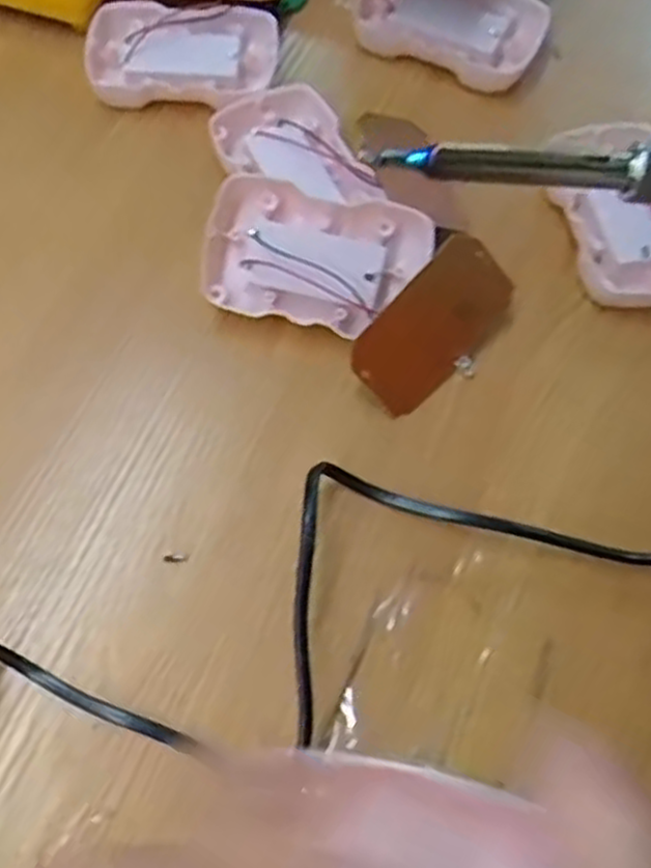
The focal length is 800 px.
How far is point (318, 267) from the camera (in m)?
0.317
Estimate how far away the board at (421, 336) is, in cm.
32.1
